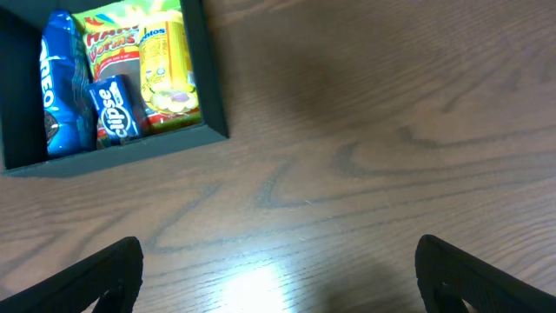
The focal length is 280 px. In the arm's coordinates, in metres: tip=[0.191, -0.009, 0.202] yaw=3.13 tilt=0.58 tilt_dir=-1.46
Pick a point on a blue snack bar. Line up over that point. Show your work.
Blue snack bar: at (64, 74)
Spot straight below the gripper: (292, 215)
Gap right in the image ≈ -0.251 m
Gap up in the image ≈ 0.152 m
Image right, in the arm's axes = (cos(yaw), sin(yaw)) = (cos(3.13), sin(3.13)) = (-1.000, 0.012)
Image up, in the arm's axes = (-sin(yaw), cos(yaw)) = (-0.012, -1.000)
Move = gap right × image right + gap up × image up = -0.251 × (-1.000, 0.012) + 0.152 × (-0.012, -1.000) = (0.249, -0.155) m
New position = tip + move = (0.191, -0.009) + (0.249, -0.155) = (0.440, -0.164) m
Length of the move = √(0.249² + (-0.155)²) = 0.293 m
Lined up to begin with (within 0.02 m)? 0.293 ≥ 0.02, so no
